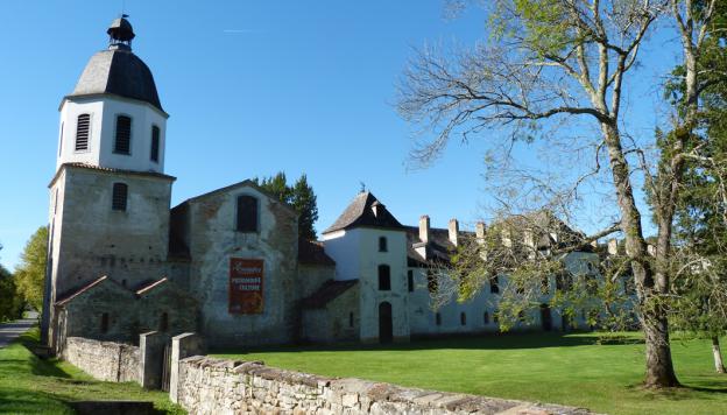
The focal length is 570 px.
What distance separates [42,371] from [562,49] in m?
17.4

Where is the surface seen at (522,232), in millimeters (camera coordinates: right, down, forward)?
(3753, 591, 13508)

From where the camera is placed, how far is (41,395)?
10258mm

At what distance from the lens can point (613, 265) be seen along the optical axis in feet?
42.7

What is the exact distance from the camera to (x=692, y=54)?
13758 millimetres

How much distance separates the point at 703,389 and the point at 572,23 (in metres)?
9.09

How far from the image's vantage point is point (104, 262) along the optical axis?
2825cm

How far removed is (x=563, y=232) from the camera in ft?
44.1

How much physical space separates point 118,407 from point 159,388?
9.91 ft

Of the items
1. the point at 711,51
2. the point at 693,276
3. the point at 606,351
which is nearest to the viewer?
the point at 693,276

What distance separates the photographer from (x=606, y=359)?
21.2 meters

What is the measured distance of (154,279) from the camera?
29.4 meters

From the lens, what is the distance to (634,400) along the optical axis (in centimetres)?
1227

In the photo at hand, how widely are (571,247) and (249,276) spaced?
73.1 feet

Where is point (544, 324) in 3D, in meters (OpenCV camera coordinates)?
(14.81, 9.57, 46.78)

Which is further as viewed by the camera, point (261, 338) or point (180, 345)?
point (261, 338)

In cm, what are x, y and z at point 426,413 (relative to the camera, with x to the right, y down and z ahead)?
(62, 202, 561)

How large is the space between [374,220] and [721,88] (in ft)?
78.1

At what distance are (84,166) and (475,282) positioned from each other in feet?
73.9

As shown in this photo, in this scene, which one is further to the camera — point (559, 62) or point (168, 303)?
point (168, 303)

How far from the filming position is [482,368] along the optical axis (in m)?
19.0

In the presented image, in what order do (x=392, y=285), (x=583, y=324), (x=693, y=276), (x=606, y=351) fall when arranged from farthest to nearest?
(x=583, y=324), (x=392, y=285), (x=606, y=351), (x=693, y=276)

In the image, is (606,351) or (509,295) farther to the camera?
(606,351)
